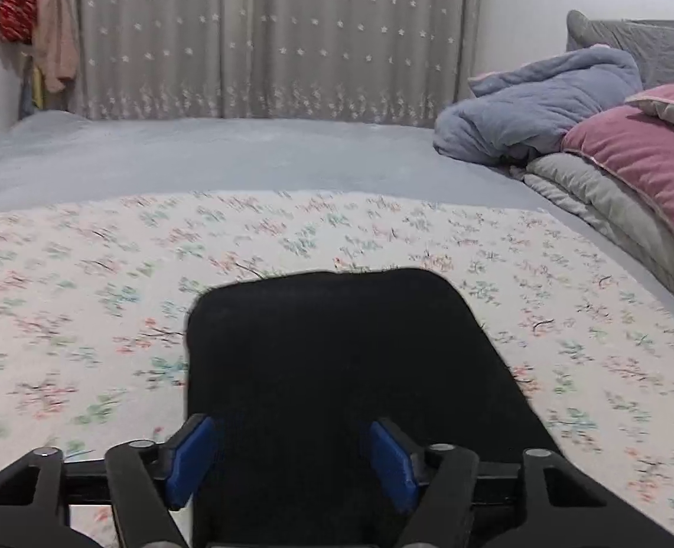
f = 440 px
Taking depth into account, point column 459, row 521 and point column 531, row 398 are 11 inches apart.
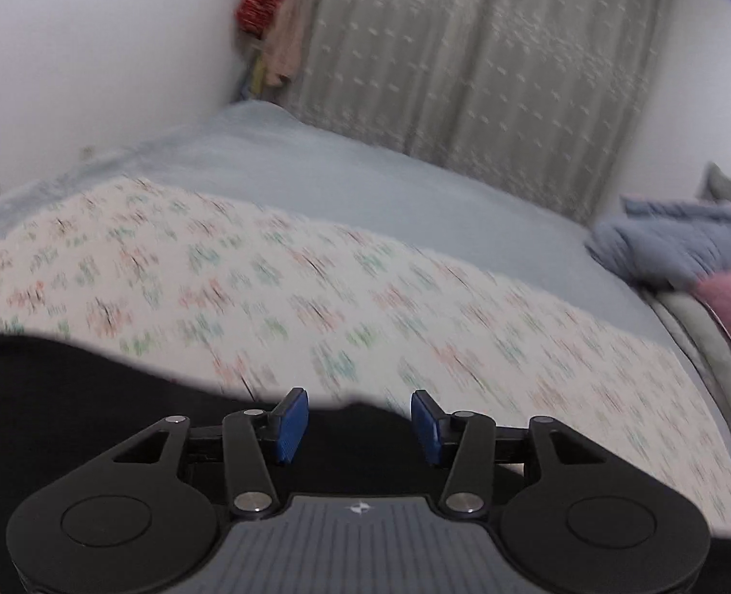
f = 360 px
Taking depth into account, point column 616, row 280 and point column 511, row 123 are 59 inches apart.
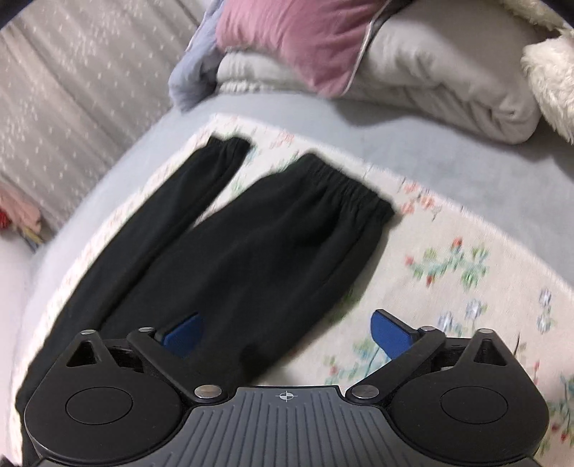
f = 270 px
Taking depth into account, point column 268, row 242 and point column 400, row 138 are 6 inches apart.
